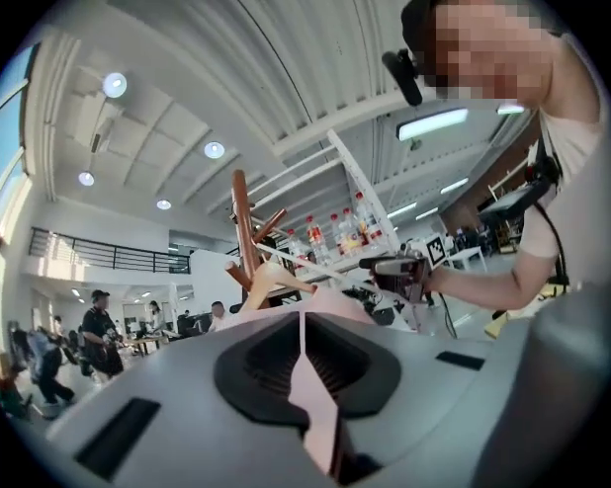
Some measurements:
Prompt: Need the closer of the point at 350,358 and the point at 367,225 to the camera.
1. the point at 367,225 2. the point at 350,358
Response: 2

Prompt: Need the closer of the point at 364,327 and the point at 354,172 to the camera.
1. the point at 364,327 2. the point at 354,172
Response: 1

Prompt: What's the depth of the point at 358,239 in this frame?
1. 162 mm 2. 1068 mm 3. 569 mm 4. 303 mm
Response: 3

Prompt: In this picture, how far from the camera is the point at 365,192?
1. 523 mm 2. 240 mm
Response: 1

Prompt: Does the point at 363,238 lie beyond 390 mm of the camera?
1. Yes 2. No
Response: 1

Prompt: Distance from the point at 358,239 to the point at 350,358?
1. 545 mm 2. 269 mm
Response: 1

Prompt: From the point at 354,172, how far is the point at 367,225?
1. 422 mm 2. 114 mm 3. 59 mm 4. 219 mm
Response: 4

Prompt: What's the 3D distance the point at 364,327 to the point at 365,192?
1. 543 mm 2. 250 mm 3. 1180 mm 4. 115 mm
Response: 1

